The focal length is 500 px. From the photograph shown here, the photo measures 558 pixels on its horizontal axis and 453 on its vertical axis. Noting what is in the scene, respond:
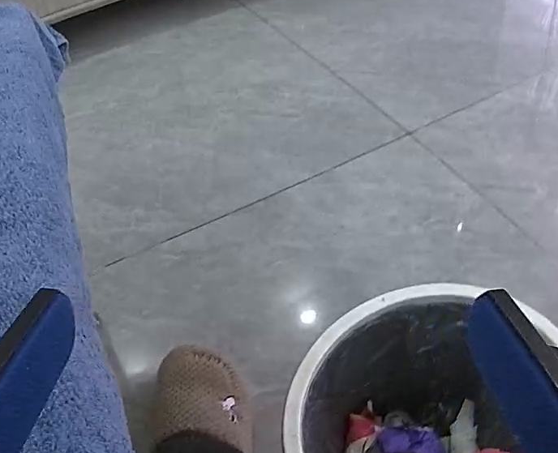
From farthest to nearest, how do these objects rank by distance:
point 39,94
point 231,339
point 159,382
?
point 231,339
point 159,382
point 39,94

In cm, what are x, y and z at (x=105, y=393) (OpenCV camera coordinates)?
(-7.1, 7.2, 19.3)

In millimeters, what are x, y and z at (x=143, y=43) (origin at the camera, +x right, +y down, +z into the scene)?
(-395, -525, 1350)

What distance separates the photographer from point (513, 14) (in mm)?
1313

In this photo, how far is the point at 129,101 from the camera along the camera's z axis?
3.740 ft

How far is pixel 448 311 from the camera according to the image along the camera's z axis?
1.391 feet

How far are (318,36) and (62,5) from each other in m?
0.753

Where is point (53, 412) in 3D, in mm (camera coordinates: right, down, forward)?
(-82, 71, 163)

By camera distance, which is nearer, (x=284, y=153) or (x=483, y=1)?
(x=284, y=153)

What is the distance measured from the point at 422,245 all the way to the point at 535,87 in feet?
1.897

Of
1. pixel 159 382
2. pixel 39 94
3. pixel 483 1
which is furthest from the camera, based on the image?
pixel 483 1

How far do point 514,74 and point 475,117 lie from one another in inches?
9.23

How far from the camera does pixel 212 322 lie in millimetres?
723

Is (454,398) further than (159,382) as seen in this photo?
No

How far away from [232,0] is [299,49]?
42.3 centimetres

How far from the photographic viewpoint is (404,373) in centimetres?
48.0

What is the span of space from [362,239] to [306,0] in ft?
3.178

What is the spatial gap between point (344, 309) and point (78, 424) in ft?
1.913

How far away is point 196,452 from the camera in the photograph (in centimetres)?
42.0

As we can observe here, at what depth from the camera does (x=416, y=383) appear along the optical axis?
494 millimetres

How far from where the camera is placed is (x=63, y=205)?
0.891 feet

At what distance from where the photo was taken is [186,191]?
0.915 meters

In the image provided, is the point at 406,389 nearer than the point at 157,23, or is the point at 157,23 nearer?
the point at 406,389
